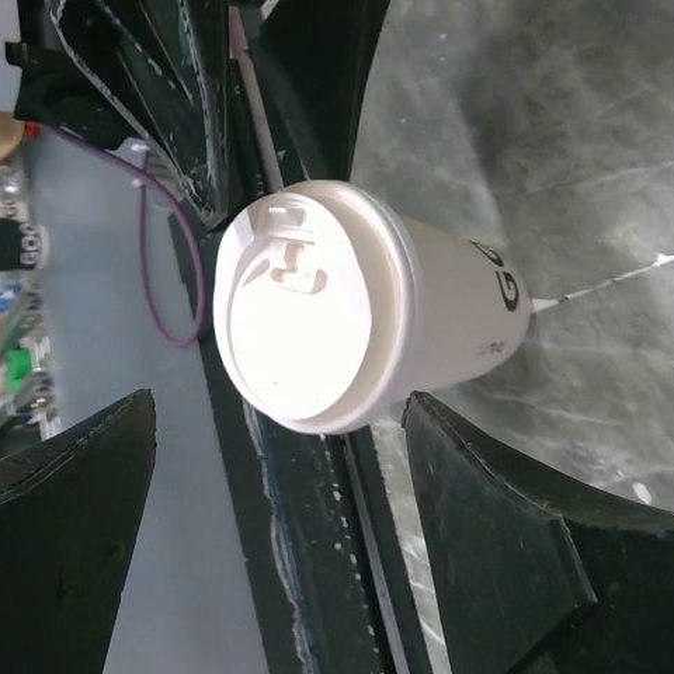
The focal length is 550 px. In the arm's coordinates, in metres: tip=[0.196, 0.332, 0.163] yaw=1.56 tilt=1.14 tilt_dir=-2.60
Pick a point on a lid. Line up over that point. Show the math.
Lid: pixel (292, 308)
Where the gripper would land: (378, 392)
Error right in the picture ≈ -0.030 m
Error up in the picture ≈ 0.028 m
Picture right, in the arm's axes = (cos(yaw), sin(yaw)) = (cos(1.56), sin(1.56)) = (0.011, 1.000)
Picture up, in the arm's axes = (-sin(yaw), cos(yaw)) = (-1.000, 0.011)
Move = error right × picture right + error up × picture up = -0.030 × (0.011, 1.000) + 0.028 × (-1.000, 0.011) = (-0.028, -0.030) m
New position = tip + move = (0.196, 0.332) + (-0.028, -0.030) = (0.168, 0.302) m
Distance to move = √((-0.028)² + (-0.030)²) = 0.041 m
Lined up to begin with (within 0.02 m)? 0.041 ≥ 0.02, so no
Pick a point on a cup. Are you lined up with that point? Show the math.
Cup: pixel (351, 308)
Where the gripper would land: (378, 392)
Error right in the picture ≈ -0.002 m
Error up in the picture ≈ 0.027 m
Picture right, in the arm's axes = (cos(yaw), sin(yaw)) = (cos(1.56), sin(1.56)) = (0.011, 1.000)
Picture up, in the arm's axes = (-sin(yaw), cos(yaw)) = (-1.000, 0.011)
Move = error right × picture right + error up × picture up = -0.002 × (0.011, 1.000) + 0.027 × (-1.000, 0.011) = (-0.027, -0.002) m
New position = tip + move = (0.196, 0.332) + (-0.027, -0.002) = (0.169, 0.330) m
Distance to move = √((-0.027)² + (-0.002)²) = 0.027 m
Lined up (within 0.02 m)? 0.027 ≥ 0.02, so no
